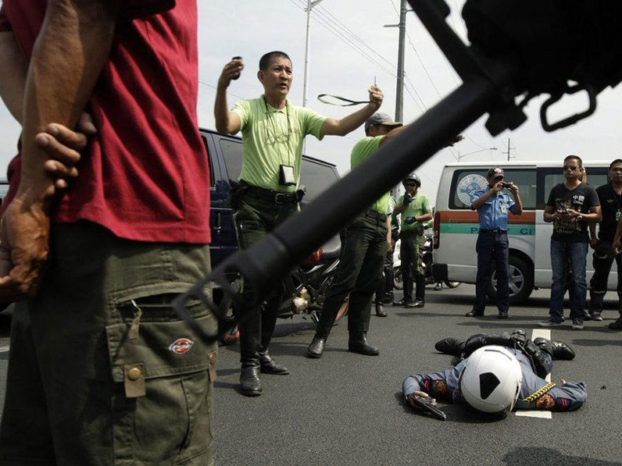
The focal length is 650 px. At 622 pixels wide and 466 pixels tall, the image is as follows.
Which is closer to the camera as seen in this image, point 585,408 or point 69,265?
point 69,265

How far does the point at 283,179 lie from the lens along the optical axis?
4347mm

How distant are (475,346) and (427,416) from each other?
1177 mm

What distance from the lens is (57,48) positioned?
1.17 meters

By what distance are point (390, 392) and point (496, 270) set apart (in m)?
4.79

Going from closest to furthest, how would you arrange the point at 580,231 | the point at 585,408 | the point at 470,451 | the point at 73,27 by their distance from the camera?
the point at 73,27, the point at 470,451, the point at 585,408, the point at 580,231

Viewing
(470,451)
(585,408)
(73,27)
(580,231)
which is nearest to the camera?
(73,27)

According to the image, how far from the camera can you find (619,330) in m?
7.32

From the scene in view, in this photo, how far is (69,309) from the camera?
4.03ft

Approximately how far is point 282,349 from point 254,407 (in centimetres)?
193

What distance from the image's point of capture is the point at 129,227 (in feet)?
4.10

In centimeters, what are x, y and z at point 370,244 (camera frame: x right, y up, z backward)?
(51, -10, -548)

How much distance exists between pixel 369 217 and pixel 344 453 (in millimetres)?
2531

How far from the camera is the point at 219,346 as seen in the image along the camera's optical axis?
18.9ft

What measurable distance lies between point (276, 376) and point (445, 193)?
20.4 ft

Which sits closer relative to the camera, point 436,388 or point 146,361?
point 146,361

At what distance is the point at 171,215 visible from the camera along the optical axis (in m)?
1.30

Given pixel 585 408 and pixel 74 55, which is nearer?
pixel 74 55

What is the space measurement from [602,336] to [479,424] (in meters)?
3.87

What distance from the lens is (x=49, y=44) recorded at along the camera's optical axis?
1168mm

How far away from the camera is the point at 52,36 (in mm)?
1168

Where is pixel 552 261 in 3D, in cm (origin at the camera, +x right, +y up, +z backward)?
(292, -35, -778)

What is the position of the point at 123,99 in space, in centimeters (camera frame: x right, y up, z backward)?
(-36, 26, -126)
